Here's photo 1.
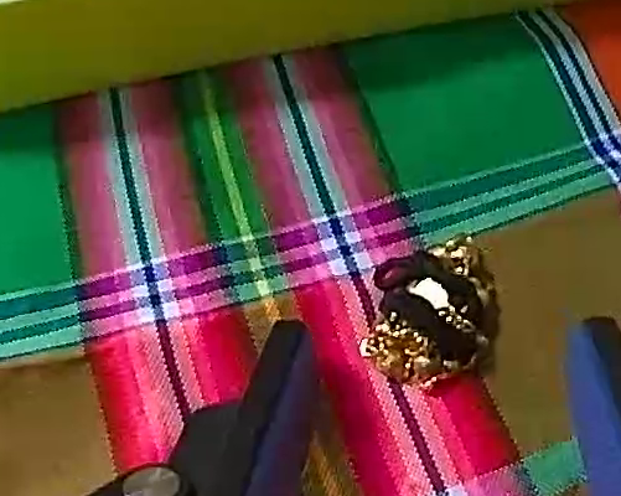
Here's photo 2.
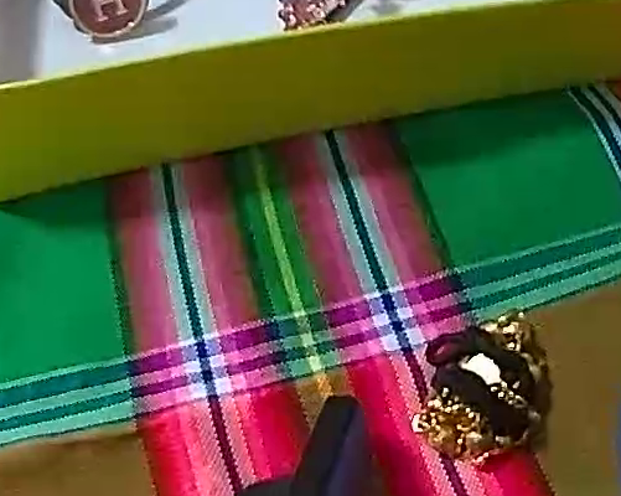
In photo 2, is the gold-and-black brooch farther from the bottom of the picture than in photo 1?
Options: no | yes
no
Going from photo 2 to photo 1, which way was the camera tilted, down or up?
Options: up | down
down
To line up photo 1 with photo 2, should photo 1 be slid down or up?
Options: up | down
down
